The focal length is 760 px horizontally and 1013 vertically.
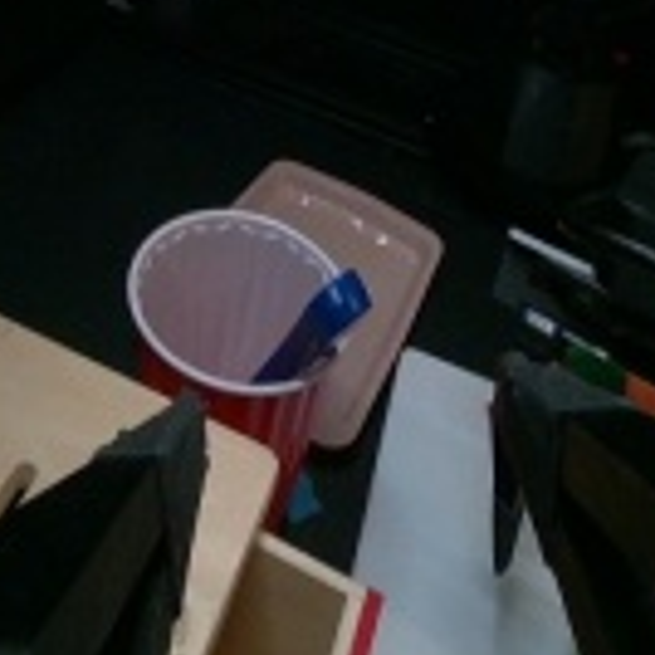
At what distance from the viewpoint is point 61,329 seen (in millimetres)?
449

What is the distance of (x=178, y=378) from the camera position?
293mm

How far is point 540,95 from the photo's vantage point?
2.045 feet

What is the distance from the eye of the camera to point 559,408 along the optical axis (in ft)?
0.393

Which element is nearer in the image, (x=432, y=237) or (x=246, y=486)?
(x=246, y=486)

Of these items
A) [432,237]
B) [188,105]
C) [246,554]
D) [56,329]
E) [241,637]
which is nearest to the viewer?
[246,554]

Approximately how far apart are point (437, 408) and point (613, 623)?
0.358 m

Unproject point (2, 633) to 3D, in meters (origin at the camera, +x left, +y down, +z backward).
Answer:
(0.032, 0.023, -0.076)

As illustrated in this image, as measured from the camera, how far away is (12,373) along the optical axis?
0.266 m

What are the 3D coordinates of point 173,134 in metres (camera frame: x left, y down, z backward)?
(0.127, -0.120, -0.622)

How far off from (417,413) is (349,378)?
0.045 metres

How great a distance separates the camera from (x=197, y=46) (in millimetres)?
714

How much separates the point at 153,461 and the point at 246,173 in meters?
0.506

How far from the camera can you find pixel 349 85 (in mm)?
753

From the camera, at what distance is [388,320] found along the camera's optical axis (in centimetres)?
52.1

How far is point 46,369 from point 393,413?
238 mm

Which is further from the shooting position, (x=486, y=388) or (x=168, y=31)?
(x=168, y=31)

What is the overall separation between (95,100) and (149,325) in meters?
0.358

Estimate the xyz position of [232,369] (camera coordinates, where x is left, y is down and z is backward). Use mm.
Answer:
(50, 16, -397)

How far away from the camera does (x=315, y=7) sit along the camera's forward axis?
0.840 m

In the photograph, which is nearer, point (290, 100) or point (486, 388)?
point (486, 388)

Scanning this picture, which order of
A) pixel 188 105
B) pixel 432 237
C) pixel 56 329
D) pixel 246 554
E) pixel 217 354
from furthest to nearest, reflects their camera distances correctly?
pixel 188 105
pixel 432 237
pixel 56 329
pixel 217 354
pixel 246 554

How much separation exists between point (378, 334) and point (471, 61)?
0.409 metres
